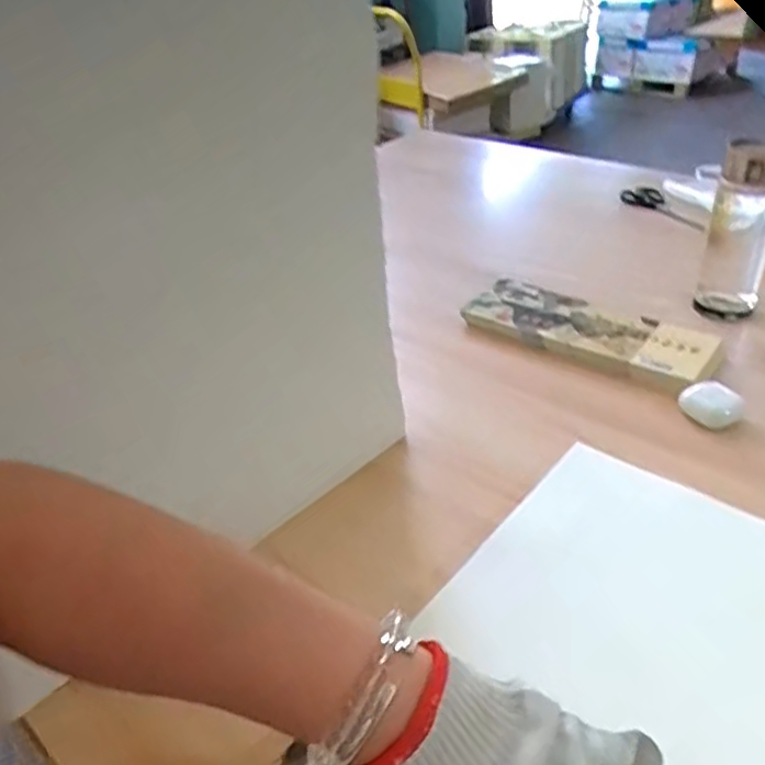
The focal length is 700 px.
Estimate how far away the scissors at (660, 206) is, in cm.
109.0
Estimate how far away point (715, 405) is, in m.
0.633
